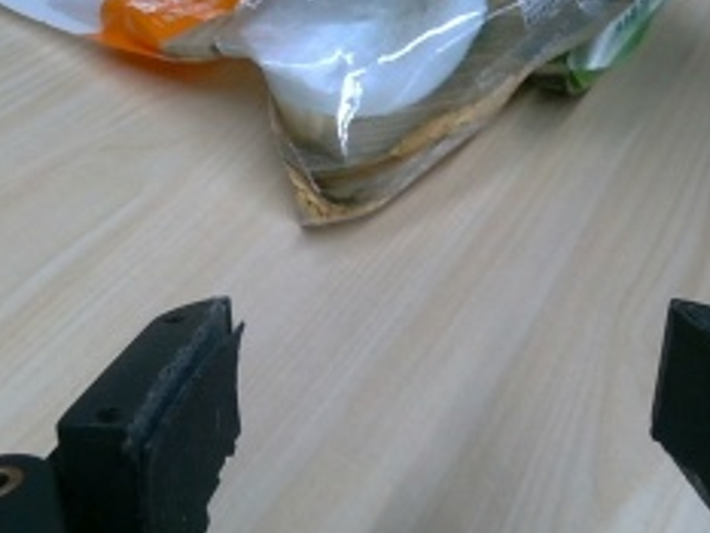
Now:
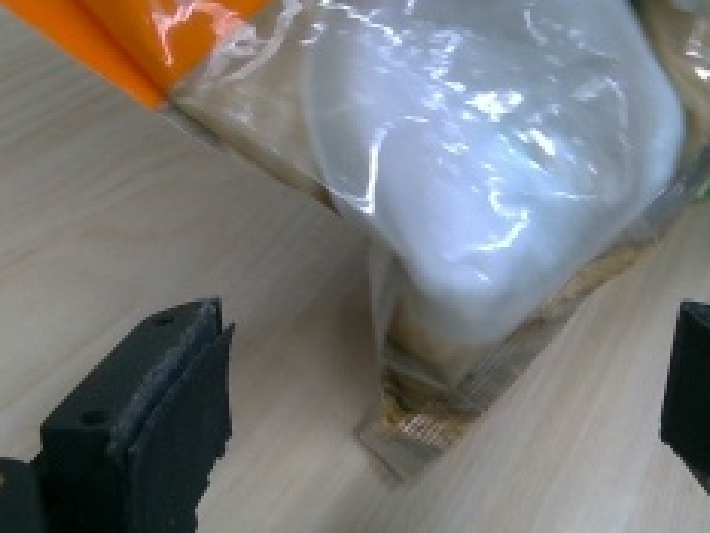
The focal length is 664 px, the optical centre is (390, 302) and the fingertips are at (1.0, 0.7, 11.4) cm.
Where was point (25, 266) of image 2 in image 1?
[60, 171]
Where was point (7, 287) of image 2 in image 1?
[47, 186]
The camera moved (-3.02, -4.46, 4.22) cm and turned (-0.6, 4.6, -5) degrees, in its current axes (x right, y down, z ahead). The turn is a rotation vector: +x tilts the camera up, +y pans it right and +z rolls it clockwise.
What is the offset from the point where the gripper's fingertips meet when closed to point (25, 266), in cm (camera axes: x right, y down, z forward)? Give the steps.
Match in image 1: (60, 171)
Lens distortion: small
With the camera's turn undone = (60, 171) rotated by (0.6, -4.6, 5) degrees = (4, 126)
Shift in y = 126 - 266 = -140 px
Pixels from centre = 126 - 302 = -176 px
Depth = (focal length * move down - pixels from centre * move ahead) / shift = (664 * (-4.46) - (-176) * 4.22) / (-140) = (-2961.44 - (-742.72)) / (-140) = -2218.72 / (-140) = 15.8 cm
Right of the camera = (x - centre x) * depth / focal length = (25 - 390) * 15.8 / 664 = -8.7 cm
Down from the camera = (y - centre y) * depth / focal length = (266 - 302) * 15.8 / 664 = -0.9 cm
From the fingertips = (right, down, depth) - fingertips = (-8.7, -0.9, 15.8) - (1.0, 0.7, 11.4) = (-9.7, -1.6, 4.4) cm
Between the fingers? no
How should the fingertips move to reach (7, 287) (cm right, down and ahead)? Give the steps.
Match in image 1: (47, 186)
Lens distortion: small
With the camera's turn undone = (47, 186) rotated by (0.6, -4.6, 5) degrees = (-12, 140)
Shift in y = 140 - 287 = -147 px
Pixels from centre = 140 - 302 = -162 px
Depth = (focal length * move down - pixels from centre * move ahead) / shift = (664 * (-4.46) - (-162) * 4.22) / (-147) = (-2961.44 - (-683.64)) / (-147) = -2277.8 / (-147) = 15.5 cm
Right of the camera = (x - centre x) * depth / focal length = (7 - 390) * 15.5 / 664 = -8.9 cm
Down from the camera = (y - centre y) * depth / focal length = (287 - 302) * 15.5 / 664 = -0.4 cm
From the fingertips = (right, down, depth) - fingertips = (-8.9, -0.4, 15.5) - (1.0, 0.7, 11.4) = (-9.9, -1.1, 4.1) cm
Between the fingers? no
